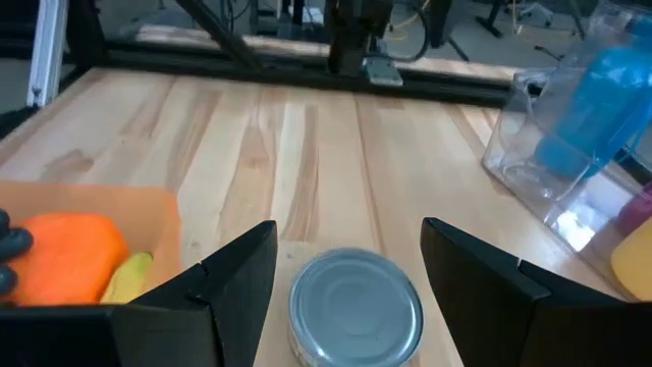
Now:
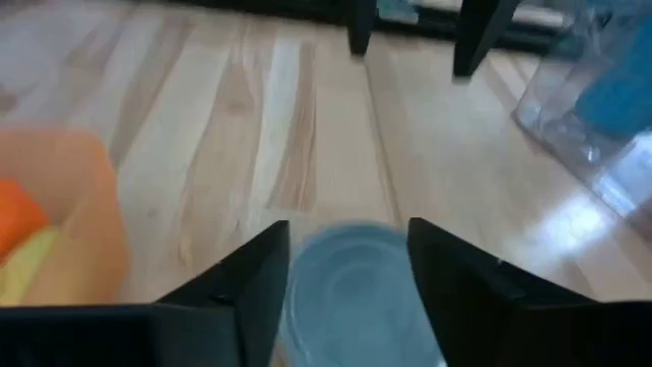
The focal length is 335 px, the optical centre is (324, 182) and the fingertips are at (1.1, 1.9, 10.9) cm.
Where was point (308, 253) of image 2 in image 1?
[311, 271]
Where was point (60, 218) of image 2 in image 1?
[149, 249]
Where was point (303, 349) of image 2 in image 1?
[314, 345]
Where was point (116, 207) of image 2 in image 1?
[178, 240]
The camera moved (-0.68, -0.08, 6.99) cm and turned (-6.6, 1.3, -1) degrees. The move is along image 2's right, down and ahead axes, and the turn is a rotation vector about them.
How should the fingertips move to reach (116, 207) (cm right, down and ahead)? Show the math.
Match in image 1: (178, 240)
Lens distortion: small
Corrected for the turn = (178, 240) rotated by (6.6, -1.3, 1) degrees = (170, 199)
Disparity in x = 170 - 116 = 54 px
Pixels from centre = 170 - 324 = -154 px
Depth = (focal length × move right - pixels from centre × move ahead) / disparity = (335 × (-0.68) - (-154) × 6.99) / 54 = (-227.8 - (-1076.46)) / 54 = 848.66 / 54 = 15.7 cm
Right of the camera = (x - centre x) × depth / focal length = (116 - 324) × 15.7 / 335 = -9.7 cm
Down from the camera = (y - centre y) × depth / focal length = (207 - 182) × 15.7 / 335 = 1.2 cm
Offset = (right, down, depth) - fingertips = (-9.7, 1.2, 15.7) - (1.1, 1.9, 10.9) = (-10.8, -0.7, 4.8) cm
Is that point where the fingertips would close? no
